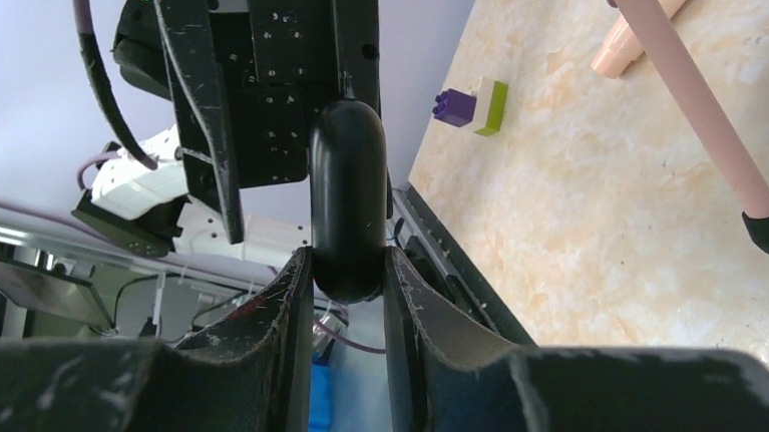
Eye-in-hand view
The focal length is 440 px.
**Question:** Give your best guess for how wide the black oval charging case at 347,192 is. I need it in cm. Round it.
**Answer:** 2 centimeters

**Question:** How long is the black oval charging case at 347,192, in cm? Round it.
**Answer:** 6 centimeters

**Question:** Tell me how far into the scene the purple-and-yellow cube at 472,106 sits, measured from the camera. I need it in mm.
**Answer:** 537 millimeters

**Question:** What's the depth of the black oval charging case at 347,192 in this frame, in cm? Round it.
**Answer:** 13 centimeters

